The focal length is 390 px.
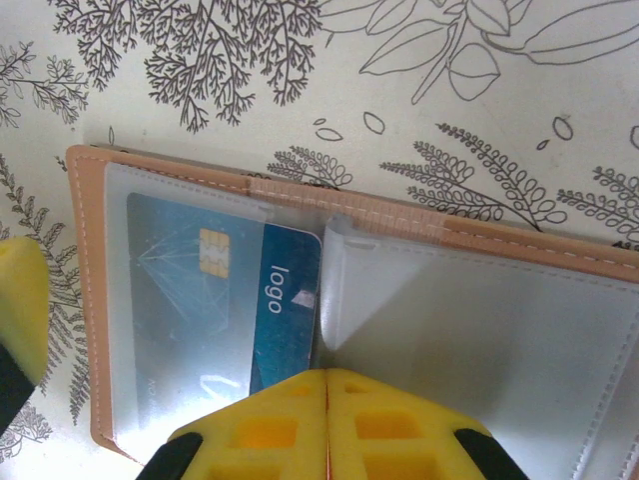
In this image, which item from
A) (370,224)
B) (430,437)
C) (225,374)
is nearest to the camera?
(430,437)

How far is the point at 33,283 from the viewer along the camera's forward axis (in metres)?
0.11

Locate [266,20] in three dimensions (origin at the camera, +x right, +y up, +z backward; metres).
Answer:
(-0.012, 0.048, -0.085)

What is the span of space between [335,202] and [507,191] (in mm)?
35

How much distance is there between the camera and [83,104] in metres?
0.11

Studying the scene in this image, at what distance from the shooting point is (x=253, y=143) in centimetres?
9.3

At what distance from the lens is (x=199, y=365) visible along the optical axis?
109 millimetres

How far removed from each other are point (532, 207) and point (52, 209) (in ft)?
0.45

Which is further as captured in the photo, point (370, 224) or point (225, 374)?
point (225, 374)

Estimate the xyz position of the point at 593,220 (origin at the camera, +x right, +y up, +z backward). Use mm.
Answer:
(50, 4, -71)

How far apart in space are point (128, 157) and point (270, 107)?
44 mm

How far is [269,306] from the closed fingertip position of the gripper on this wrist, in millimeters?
24

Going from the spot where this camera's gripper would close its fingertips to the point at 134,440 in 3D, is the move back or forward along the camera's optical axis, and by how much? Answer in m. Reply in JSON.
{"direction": "forward", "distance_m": 0.037}

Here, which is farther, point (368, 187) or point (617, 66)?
point (368, 187)

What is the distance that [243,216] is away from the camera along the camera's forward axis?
9.2 cm

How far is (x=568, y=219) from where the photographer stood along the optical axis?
7.2 cm

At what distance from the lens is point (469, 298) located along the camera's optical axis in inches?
3.14

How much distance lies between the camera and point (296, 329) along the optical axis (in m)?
0.09

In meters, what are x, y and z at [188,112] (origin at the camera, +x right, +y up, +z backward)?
(-0.034, 0.032, -0.098)

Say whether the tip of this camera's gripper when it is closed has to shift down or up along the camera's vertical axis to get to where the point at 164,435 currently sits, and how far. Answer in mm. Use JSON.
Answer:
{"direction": "down", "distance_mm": 26}

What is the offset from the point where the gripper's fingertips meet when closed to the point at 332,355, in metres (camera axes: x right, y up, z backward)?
(0.001, 0.008, 0.000)

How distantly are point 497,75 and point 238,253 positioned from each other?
0.07m

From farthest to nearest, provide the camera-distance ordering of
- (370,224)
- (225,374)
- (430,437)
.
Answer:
(225,374), (370,224), (430,437)

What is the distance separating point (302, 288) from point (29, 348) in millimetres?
77

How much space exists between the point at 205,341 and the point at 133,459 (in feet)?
0.22

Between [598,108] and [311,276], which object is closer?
[598,108]

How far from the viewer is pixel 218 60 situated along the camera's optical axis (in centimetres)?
9.1
